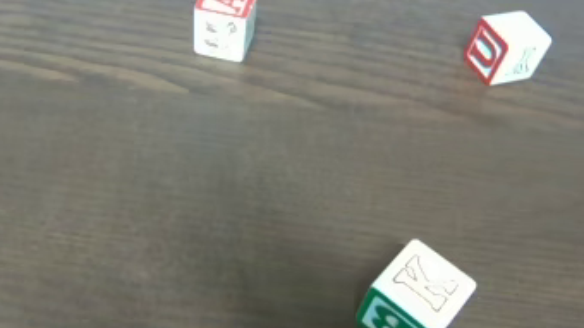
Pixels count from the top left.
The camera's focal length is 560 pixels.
Operator: From this vantage point, how far off is point x=103, y=66?
Robot: As far as I can tell, point x=103, y=66 is 12.2 inches from the camera.
Operator: Is the gap between the camera and point x=91, y=273 smaller than 15 inches?
Robot: Yes.
Operator: Which is nearest the camera out of point x=298, y=24 and point x=416, y=251?
Robot: In the comparison between point x=298, y=24 and point x=416, y=251, the closer to the camera is point x=416, y=251.
Operator: In the actual world, point x=103, y=66 is how far from point x=298, y=24?
Robot: A string stretched from point x=103, y=66 to point x=298, y=24 would measure 4.9 inches.
